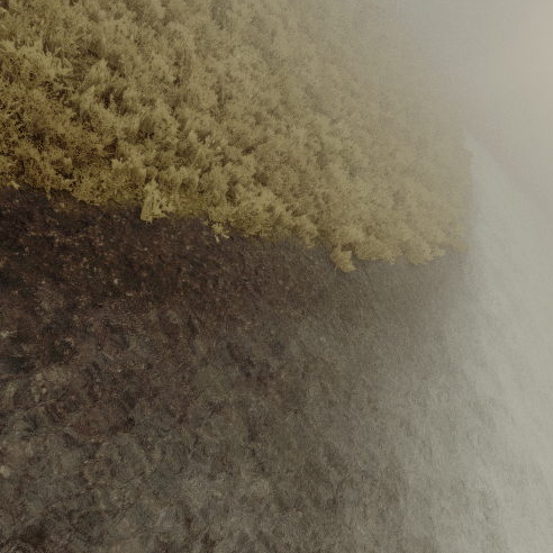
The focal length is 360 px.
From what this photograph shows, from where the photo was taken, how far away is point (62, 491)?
3137 mm

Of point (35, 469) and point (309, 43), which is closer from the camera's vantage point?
point (35, 469)

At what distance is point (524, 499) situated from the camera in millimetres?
8621

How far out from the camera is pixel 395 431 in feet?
21.3

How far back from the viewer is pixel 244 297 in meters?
5.63

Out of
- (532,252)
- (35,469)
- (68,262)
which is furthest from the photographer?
(532,252)

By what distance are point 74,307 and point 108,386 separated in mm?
934

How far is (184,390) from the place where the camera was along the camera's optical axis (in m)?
4.29

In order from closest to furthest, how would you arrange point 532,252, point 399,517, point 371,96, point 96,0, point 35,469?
point 35,469, point 399,517, point 96,0, point 371,96, point 532,252

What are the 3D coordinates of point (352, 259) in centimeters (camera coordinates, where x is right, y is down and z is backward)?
(178, -38, -839)

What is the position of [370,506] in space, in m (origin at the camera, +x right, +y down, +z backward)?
(1.45, 3.55, -5.27)

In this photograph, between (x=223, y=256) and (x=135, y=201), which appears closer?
(x=135, y=201)

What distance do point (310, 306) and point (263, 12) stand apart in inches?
341

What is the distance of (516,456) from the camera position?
944cm

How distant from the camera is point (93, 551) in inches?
121

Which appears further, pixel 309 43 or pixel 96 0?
pixel 309 43

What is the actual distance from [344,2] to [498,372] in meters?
19.2

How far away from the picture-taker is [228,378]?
4.76 m

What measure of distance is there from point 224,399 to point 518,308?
1772cm

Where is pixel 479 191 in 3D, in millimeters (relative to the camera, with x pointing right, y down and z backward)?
(13540, -5570, -23968)

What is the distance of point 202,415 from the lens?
4.28m
